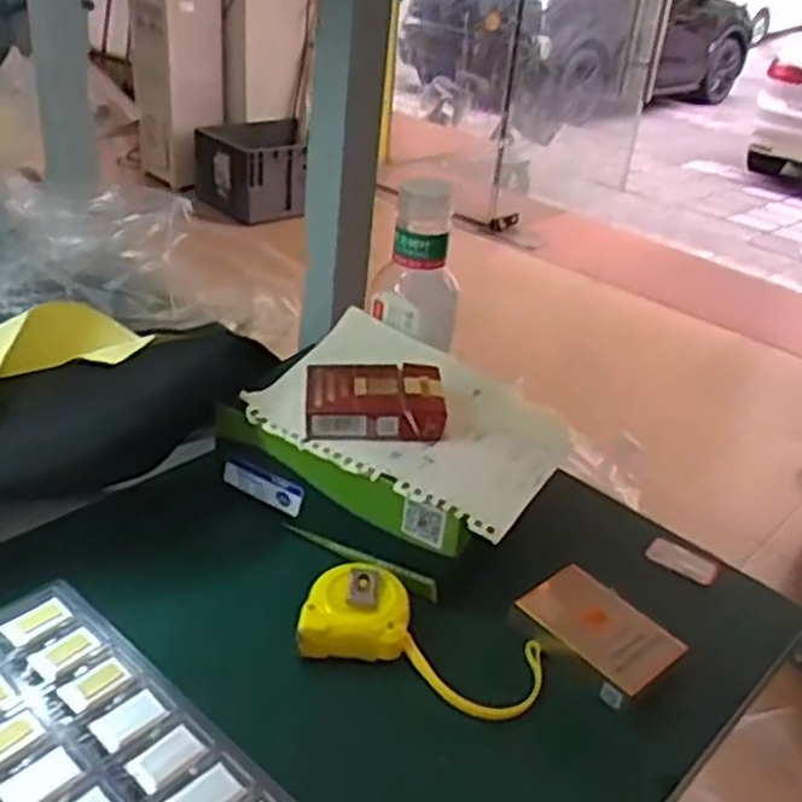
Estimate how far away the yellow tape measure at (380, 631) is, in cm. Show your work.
Opposite edges: (305, 599), (543, 683)
True span ≈ 14.9 cm
Span in the image = √((543 - 305)² + (683 - 599)²) = 252 px
Focal length ≈ 850 px
Depth = focal length · true span / span in the image = 850 · 14.9 / 252 = 50.3 cm
